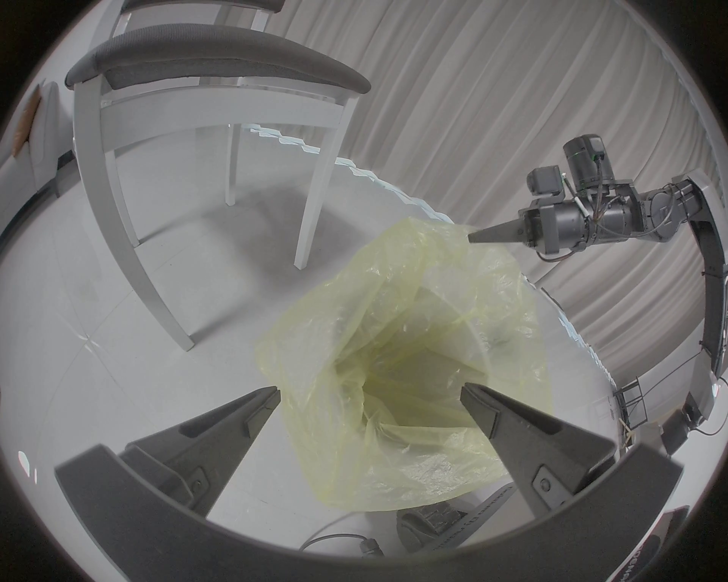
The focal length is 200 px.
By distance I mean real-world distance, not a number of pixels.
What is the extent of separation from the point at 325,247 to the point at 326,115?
41.1 cm

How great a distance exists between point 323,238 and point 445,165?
96.9 cm

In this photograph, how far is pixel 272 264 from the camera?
0.496 m

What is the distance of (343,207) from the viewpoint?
82.3cm

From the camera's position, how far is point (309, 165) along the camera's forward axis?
3.313ft

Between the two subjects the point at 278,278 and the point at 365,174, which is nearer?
the point at 278,278

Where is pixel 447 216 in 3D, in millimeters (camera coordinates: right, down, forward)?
(567, -521, 1243)

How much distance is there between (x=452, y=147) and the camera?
37.91 inches

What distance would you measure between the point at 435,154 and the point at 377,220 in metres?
0.648

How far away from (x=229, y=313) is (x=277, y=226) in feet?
1.117

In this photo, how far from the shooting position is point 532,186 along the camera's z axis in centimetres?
16.5

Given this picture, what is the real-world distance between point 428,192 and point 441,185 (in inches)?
3.71

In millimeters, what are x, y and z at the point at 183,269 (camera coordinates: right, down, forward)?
(-445, -57, 374)

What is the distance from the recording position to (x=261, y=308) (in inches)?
16.19

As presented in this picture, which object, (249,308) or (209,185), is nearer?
(249,308)

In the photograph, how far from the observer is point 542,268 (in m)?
1.179

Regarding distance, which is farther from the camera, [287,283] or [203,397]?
[287,283]

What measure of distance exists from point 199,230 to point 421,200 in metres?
1.252

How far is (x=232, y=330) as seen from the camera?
35.6 cm

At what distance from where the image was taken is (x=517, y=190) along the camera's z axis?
3.128 ft

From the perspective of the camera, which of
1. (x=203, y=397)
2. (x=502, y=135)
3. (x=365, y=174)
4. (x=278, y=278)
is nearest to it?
(x=203, y=397)

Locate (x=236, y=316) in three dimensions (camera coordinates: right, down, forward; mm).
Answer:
(-277, 51, 377)

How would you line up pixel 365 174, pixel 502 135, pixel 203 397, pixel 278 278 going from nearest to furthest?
pixel 203 397, pixel 278 278, pixel 502 135, pixel 365 174
